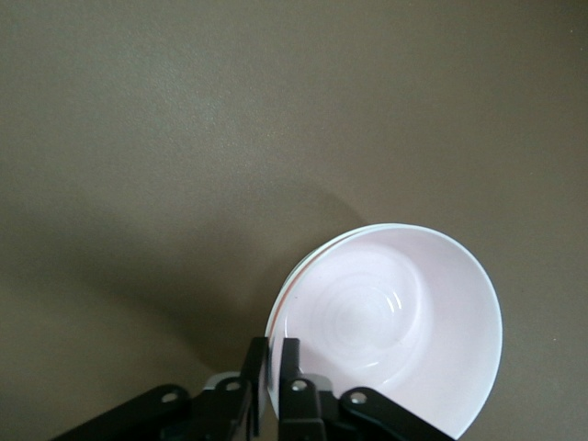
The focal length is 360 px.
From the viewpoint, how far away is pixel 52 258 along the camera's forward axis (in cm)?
17.7

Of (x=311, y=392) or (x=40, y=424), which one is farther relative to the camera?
(x=40, y=424)

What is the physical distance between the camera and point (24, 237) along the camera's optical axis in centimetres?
17.4

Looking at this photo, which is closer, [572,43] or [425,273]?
[425,273]

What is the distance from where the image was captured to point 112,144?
17.9 centimetres

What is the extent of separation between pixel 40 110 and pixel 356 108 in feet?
0.534

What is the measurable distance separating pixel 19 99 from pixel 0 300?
3.87 inches

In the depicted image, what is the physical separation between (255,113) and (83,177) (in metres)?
0.094

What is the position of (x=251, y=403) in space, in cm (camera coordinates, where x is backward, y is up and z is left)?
(-12.2, -6.2, 1.6)

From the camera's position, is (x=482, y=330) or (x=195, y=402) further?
(x=482, y=330)

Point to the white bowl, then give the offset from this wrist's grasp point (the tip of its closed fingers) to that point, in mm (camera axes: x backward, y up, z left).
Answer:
(306, 265), offset (-13, 42, -15)

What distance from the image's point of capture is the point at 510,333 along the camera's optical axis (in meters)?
0.240

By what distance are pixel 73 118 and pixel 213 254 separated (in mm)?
97

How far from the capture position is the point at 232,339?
19.9cm

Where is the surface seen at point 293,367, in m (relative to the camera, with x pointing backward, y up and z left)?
(-0.133, -0.054, 0.001)

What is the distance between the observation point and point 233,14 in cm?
18.8

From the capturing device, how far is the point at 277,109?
0.196 metres

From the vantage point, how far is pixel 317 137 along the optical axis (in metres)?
0.202
